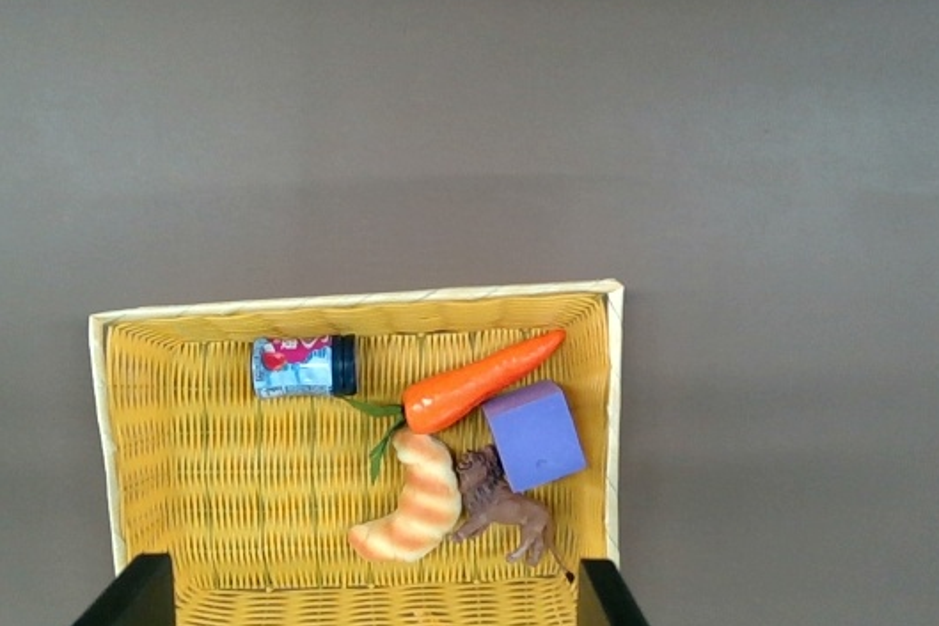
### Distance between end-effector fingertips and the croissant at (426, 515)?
Looks like 39.1 cm.

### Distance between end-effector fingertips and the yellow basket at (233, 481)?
Looks like 44.2 cm.

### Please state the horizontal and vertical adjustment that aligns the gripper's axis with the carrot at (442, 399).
The sideways and vertical offset from the gripper's axis to the carrot at (442, 399) is 2.5 cm to the right and 4.1 cm down.

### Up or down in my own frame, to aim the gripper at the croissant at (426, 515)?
In the end effector's frame, the vertical direction toward the croissant at (426, 515) is down.

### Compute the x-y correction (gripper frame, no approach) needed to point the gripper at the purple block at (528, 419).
The sideways and vertical offset from the gripper's axis to the purple block at (528, 419) is 9.0 cm to the right and 5.4 cm down.

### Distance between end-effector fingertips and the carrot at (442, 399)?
Looks like 36.7 cm.

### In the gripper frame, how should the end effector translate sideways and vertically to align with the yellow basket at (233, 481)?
The gripper should go 14.8 cm to the left and 11.9 cm down.

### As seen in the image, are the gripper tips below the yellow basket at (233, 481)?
Yes.

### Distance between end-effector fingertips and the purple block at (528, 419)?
Looks like 36.9 cm.

